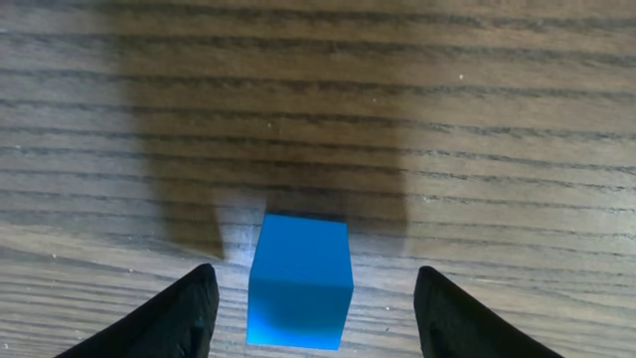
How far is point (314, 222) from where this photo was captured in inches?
3.93

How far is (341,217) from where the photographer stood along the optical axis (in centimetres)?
10.3

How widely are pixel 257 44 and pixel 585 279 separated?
0.453 ft

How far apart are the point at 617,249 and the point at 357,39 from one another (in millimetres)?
115

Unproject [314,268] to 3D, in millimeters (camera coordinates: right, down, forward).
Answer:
(-1, 22, 84)

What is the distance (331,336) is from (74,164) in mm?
89

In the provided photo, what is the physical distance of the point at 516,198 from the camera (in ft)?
0.329

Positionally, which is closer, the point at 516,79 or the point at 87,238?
the point at 516,79

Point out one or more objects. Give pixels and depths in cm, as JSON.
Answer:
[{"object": "blue cube", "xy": [300, 283], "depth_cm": 7.9}]

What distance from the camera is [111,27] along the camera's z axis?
7.8cm

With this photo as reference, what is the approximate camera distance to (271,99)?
0.285ft

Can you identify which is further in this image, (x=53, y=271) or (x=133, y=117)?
(x=53, y=271)

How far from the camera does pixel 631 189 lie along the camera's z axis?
100 mm

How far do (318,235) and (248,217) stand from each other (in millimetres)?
24

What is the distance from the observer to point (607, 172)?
0.095 m

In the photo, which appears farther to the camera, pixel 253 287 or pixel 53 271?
pixel 53 271

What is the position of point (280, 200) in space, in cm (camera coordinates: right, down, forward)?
(-1.1, 0.6, 10.0)

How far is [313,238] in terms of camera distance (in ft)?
0.307
